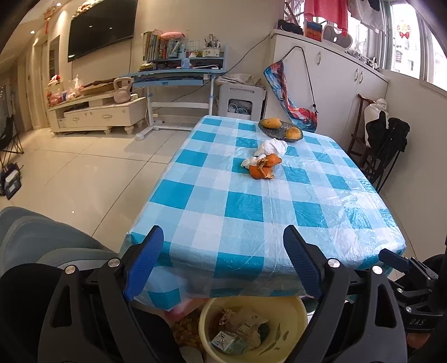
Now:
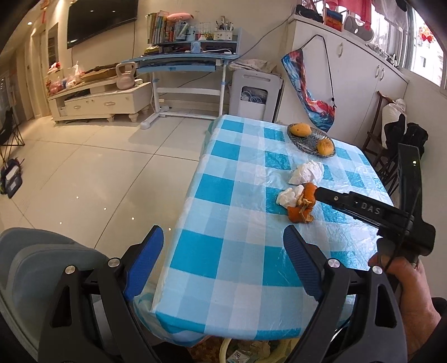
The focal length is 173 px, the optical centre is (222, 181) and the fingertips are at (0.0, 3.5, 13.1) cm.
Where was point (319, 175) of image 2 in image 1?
[282, 149]
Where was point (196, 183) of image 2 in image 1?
[177, 154]
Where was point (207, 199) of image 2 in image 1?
[184, 163]
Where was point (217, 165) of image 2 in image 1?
[195, 144]
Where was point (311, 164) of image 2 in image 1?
[273, 141]
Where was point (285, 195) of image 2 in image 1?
[247, 159]
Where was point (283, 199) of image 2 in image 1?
[245, 162]
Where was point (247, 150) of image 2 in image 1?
[221, 136]
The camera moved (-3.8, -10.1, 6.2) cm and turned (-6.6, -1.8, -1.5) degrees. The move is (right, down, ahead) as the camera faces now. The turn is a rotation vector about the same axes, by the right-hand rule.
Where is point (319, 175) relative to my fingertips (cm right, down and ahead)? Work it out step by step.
Same point in image 1: (282, 149)
Lens distortion: significant, but it mostly cancels in the depth
With the camera's turn undone = (282, 149) rotated by (6.6, 1.8, 1.5) degrees = (291, 129)
Disparity in y = 129 − 175 = -46 px
Pixels from centre = 129 − 181 = -52 px
Depth = (focal length × move down − pixels from centre × move ahead) ÷ disparity = (173 × (-10.1) − (-52) × 6.2) ÷ (-46) = (-1747.3 − (-322.4)) ÷ (-46) = -1424.9 ÷ (-46) = 31.0 cm
Right of the camera ≈ 19.6 cm
Down from the camera ≈ -1.2 cm
Offset = (right, down, depth) − fingertips = (19.6, -1.2, 31.0) − (0.0, 3.5, 13.1) = (19.6, -4.7, 17.9) cm
Would closing now pinch that exact spot? no
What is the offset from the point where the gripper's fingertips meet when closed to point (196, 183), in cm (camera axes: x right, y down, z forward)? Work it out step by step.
Same point in image 1: (177, 154)
Lens distortion: small
With the camera's turn undone = (177, 154) rotated by (6.6, 1.8, 1.5) degrees = (183, 132)
Disparity in y = 132 − 183 = -51 px
Pixels from centre = 132 − 181 = -49 px
Depth = (focal length × move down − pixels from centre × move ahead) ÷ disparity = (173 × (-10.1) − (-49) × 6.2) ÷ (-51) = (-1747.3 − (-303.8)) ÷ (-51) = -1443.5 ÷ (-51) = 28.3 cm
Right of the camera = (x − centre x) × depth ÷ focal length = (196 − 222) × 28.3 ÷ 173 = -4.3 cm
Down from the camera = (y − centre y) × depth ÷ focal length = (183 − 181) × 28.3 ÷ 173 = 0.3 cm
Offset = (right, down, depth) − fingertips = (-4.3, 0.3, 28.3) − (0.0, 3.5, 13.1) = (-4.3, -3.2, 15.2) cm
Would closing now pinch that exact spot? no
